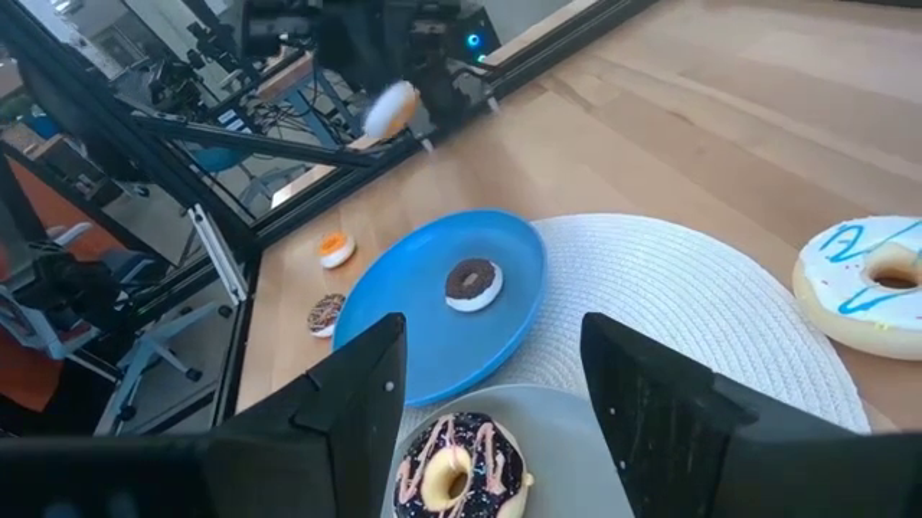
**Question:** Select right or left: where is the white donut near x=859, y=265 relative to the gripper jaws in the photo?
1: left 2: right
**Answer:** 2

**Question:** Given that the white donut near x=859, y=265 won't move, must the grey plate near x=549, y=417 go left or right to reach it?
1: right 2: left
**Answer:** 1

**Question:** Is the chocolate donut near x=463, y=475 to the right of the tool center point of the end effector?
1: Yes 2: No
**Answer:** 2

